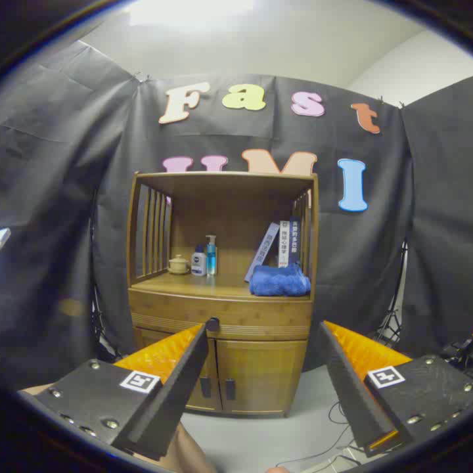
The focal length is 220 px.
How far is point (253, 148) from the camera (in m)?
0.92
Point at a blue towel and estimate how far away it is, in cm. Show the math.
Pixel: (276, 281)
Edge pixels: (251, 280), (309, 280)
Size in pixels = 309 - 251 = 58 px
Physical size ≈ 16.0 cm
Depth = focal length * physical size / size in pixels = 220 * 16.0 / 58 = 60.7 cm
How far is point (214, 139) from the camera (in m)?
0.90
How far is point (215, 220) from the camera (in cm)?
91.6
